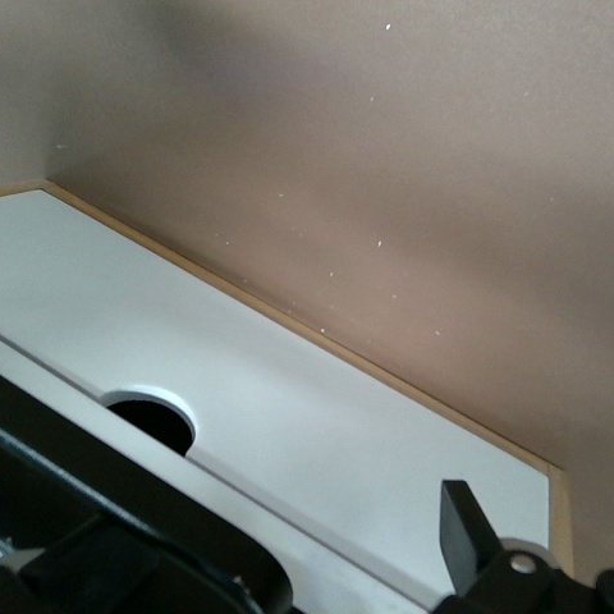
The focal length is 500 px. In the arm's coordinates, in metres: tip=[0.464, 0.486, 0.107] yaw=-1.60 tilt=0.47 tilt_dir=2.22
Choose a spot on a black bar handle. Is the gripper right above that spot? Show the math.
Black bar handle: at (73, 500)
Spot straight below the gripper: (299, 489)
Offset right in the picture ≈ -0.043 m
Offset up in the picture ≈ 0.024 m (measured parallel to the ground, though from here the point appears below the landing spot)
Picture right, in the arm's axes = (cos(yaw), sin(yaw)) = (cos(-1.60), sin(-1.60)) = (-0.029, -1.000)
Picture up, in the arm's axes = (-sin(yaw), cos(yaw)) = (1.000, -0.029)
Move = offset right × picture right + offset up × picture up = -0.043 × (-0.029, -1.000) + 0.024 × (1.000, -0.029) = (0.025, 0.042) m
Goal = tip + move = (0.464, 0.486) + (0.025, 0.042) = (0.489, 0.528) m
Length of the move = √(0.025² + 0.042²) = 0.049 m
Lined up (within 0.02 m)? 0.049 ≥ 0.02, so no
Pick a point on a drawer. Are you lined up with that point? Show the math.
Drawer: at (302, 421)
Spot straight below the gripper: (299, 489)
Offset right in the picture ≈ -0.017 m
Offset up in the picture ≈ -0.003 m
Picture right, in the arm's axes = (cos(yaw), sin(yaw)) = (cos(-1.60), sin(-1.60)) = (-0.029, -1.000)
Picture up, in the arm's axes = (-sin(yaw), cos(yaw)) = (1.000, -0.029)
Move = offset right × picture right + offset up × picture up = -0.017 × (-0.029, -1.000) + (-0.003) × (1.000, -0.029) = (-0.003, 0.017) m
Goal = tip + move = (0.464, 0.486) + (-0.003, 0.017) = (0.461, 0.503) m
Length of the move = √((-0.003)² + 0.017²) = 0.017 m
Lined up (within 0.02 m)? 0.017 < 0.02, so yes
